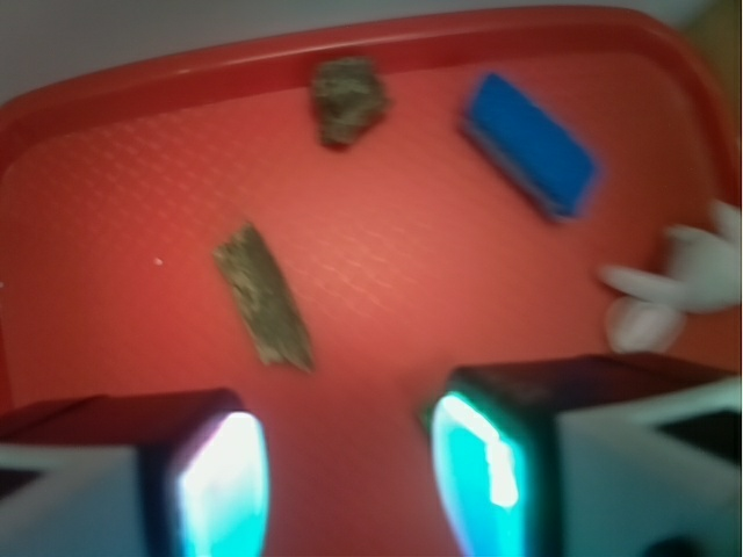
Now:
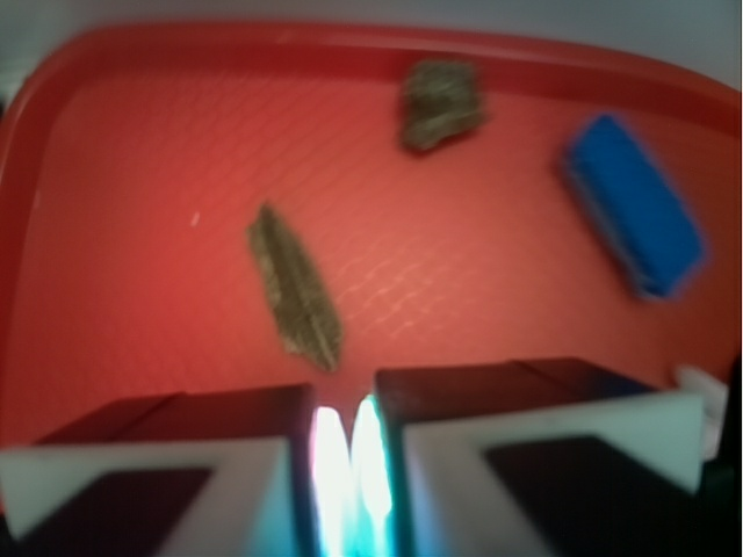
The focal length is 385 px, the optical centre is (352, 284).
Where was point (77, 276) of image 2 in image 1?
[62, 345]
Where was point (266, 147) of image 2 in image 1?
[202, 177]
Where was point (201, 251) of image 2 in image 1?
[172, 288]
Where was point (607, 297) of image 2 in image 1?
[532, 229]
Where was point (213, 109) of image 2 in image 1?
[141, 154]
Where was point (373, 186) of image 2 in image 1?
[309, 187]
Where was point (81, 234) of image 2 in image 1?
[53, 305]
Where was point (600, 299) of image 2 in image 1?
[527, 233]
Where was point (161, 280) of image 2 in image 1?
[144, 324]
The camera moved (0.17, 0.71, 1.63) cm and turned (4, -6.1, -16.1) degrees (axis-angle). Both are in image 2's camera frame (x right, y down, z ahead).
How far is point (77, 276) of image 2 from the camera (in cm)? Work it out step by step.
Same point in image 1: (62, 345)
Lens distortion: too large to triangulate
Depth by eye: about 14.4 cm
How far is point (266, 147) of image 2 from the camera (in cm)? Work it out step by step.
Same point in image 1: (202, 177)
Lens distortion: small
With the camera's turn undone = (202, 177) rotated by (-4, 6.1, 16.1) degrees = (279, 178)
Parallax in y = 178 - 147 = 31 px
Pixels from centre = 178 - 284 = -106 px
Depth = (focal length * move down - pixels from centre * move ahead) / parallax = (385 * 0.71 - (-106) * 1.63) / 31 = (273.35 - (-172.78)) / 31 = 446.13 / 31 = 14.4 cm
